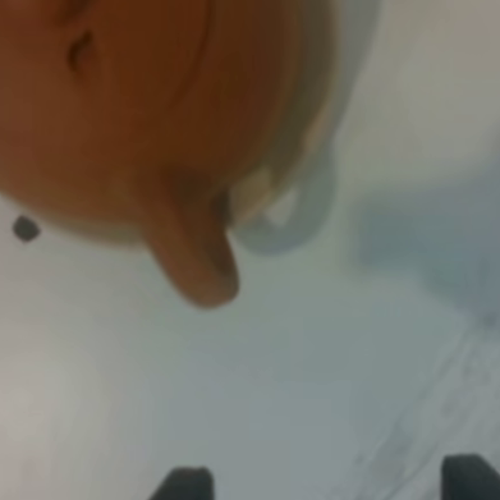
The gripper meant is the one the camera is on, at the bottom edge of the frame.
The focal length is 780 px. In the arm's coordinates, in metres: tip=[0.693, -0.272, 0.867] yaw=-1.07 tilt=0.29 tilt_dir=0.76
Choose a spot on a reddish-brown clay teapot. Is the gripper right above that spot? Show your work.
Reddish-brown clay teapot: at (104, 105)
Going straight down, the gripper lands at: (316, 354)
Offset right in the picture ≈ -0.043 m
Offset up in the picture ≈ 0.063 m
Picture right, in the arm's axes = (cos(yaw), sin(yaw)) = (cos(-1.07), sin(-1.07)) = (0.480, -0.877)
Picture up, in the arm's axes = (-sin(yaw), cos(yaw)) = (0.877, 0.480)
Move = offset right * picture right + offset up * picture up = -0.043 * (0.480, -0.877) + 0.063 * (0.877, 0.480) = (0.035, 0.068) m
New position = tip + move = (0.693, -0.272) + (0.035, 0.068) = (0.728, -0.204) m
Length of the move = sqrt(0.035^2 + 0.068^2) = 0.076 m
Lined up (within 0.02 m)? 0.076 >= 0.02, so no
